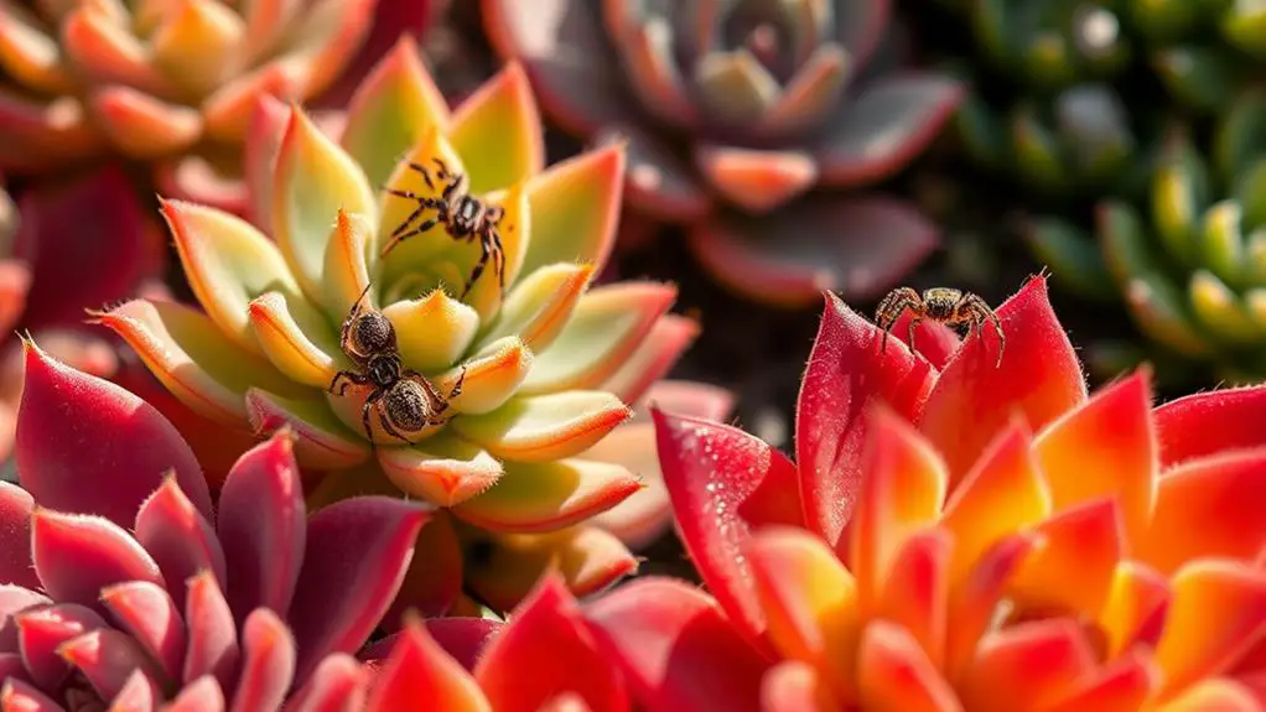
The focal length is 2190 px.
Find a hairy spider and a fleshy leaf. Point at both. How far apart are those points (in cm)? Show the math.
Hairy spider: at (388, 377), depth ≈ 21.6 cm
Fleshy leaf: at (847, 409), depth ≈ 20.5 cm
Offset across the image ≈ 4.4 cm
Depth offset = 21.6 - 20.5 = 1.1 cm
Total distance = sqrt(offset across the image^2 + depth offset^2) = sqrt(4.4^2 + 1.1^2) = 4.5 cm
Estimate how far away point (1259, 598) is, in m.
0.182
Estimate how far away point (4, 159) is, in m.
0.275
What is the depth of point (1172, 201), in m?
0.280
